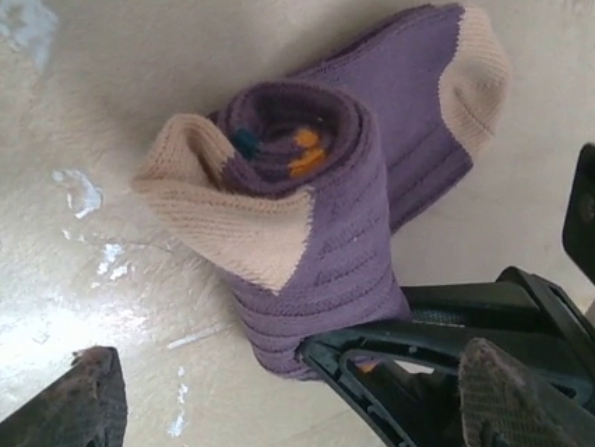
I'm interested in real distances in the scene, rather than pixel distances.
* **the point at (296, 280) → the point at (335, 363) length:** 4.5 centimeters
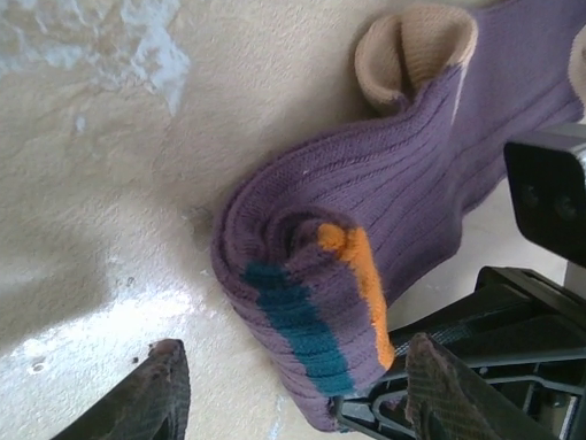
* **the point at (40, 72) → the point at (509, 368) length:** 15.3 centimeters
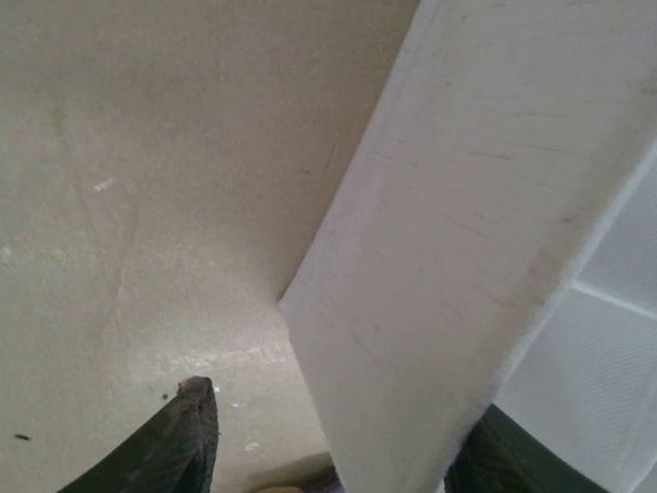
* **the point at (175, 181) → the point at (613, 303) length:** 18.9 centimeters
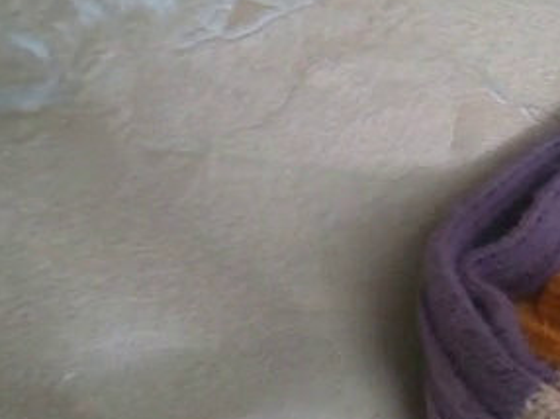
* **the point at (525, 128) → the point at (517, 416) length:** 5.2 centimeters
